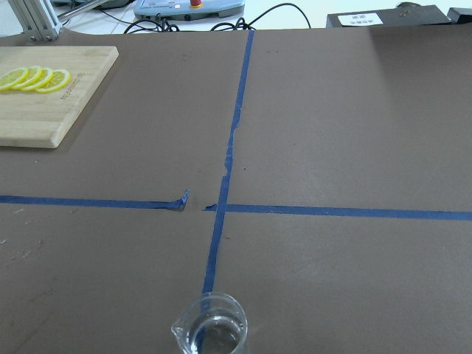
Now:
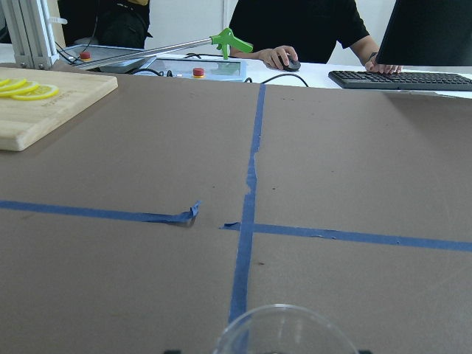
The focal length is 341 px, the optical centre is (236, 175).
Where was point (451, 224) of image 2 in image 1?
[374, 193]
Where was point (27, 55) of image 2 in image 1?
[34, 29]
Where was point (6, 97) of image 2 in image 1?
[31, 91]
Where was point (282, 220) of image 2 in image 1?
[247, 199]
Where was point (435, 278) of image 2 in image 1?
[344, 242]
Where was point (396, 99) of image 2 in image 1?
[378, 38]
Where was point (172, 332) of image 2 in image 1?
[172, 289]
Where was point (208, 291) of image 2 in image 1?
[193, 261]
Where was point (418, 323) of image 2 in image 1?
[320, 276]
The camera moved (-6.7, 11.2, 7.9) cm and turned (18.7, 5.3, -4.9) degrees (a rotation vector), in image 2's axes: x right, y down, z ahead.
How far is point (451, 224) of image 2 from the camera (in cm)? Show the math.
In image 1: (374, 193)
Lens distortion: small
With the camera's turn undone = (374, 193) rotated by (-18.7, -5.3, 4.9) degrees = (341, 320)
Disparity in x = 341 - 451 = -110 px
Pixels from centre = 341 - 236 = 105 px
Depth = (focal length * move right - pixels from centre * move ahead) / disparity = (341 * (-6.7) - 105 * 7.9) / (-110) = (-2284.7 - 829.5) / (-110) = -3114.2 / (-110) = 28.3 cm
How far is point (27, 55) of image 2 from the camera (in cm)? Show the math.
In image 1: (34, 29)
Lens distortion: small
With the camera's turn undone = (34, 29) rotated by (-18.7, -5.3, 4.9) degrees = (18, 127)
Disparity in y = 127 - 55 = 72 px
Pixels from centre = 127 - 175 = -48 px
Depth = (focal length * move down - pixels from centre * move ahead) / disparity = (341 * 11.2 - (-48) * 7.9) / 72 = (3819.2 - (-379.2)) / 72 = 4198.4 / 72 = 58.3 cm
